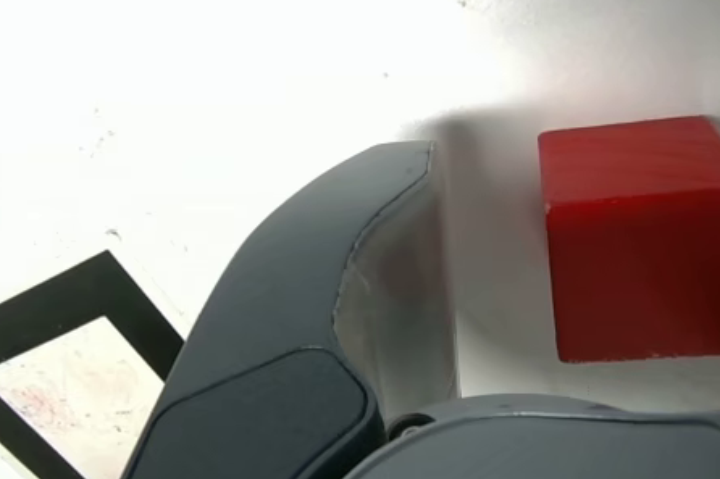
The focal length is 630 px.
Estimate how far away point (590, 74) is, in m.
0.15
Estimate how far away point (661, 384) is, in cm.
18.8
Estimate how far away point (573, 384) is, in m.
0.19
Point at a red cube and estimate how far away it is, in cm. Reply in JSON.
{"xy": [651, 200], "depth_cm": 11.9}
